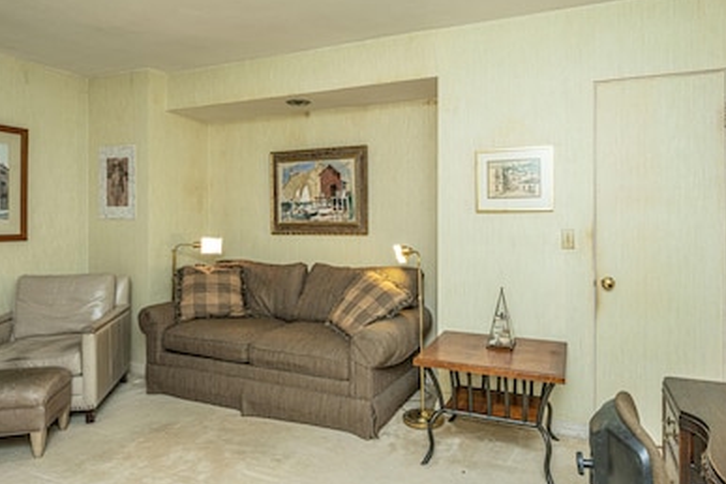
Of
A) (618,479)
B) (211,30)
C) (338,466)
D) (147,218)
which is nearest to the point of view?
(618,479)

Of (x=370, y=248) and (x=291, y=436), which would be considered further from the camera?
(x=370, y=248)

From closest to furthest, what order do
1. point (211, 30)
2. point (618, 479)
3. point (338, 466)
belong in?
point (618, 479)
point (338, 466)
point (211, 30)

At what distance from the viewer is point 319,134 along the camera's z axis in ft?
13.8

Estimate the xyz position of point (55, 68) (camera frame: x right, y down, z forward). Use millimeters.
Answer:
(-2537, -1444, 4055)

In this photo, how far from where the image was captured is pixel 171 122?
13.9ft

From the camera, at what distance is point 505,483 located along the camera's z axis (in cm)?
242

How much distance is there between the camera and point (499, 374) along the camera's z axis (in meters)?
2.39

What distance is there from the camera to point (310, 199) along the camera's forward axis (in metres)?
4.27

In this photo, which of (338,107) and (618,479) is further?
(338,107)

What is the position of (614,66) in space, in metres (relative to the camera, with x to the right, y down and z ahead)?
(1.46, -1.02, 2.75)

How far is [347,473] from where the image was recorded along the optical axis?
8.37 feet

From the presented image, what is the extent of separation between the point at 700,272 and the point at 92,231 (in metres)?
4.56

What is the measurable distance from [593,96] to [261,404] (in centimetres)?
283

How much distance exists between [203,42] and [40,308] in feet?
7.46

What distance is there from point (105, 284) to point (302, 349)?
1761 mm

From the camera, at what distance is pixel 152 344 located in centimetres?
370

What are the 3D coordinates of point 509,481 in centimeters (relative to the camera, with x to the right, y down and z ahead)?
(73, 117, 244)

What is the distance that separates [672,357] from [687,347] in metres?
0.09

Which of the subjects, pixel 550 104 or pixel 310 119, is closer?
pixel 550 104

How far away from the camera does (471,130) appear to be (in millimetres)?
3132

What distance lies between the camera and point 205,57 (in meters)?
3.74

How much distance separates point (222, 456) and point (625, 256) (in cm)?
254
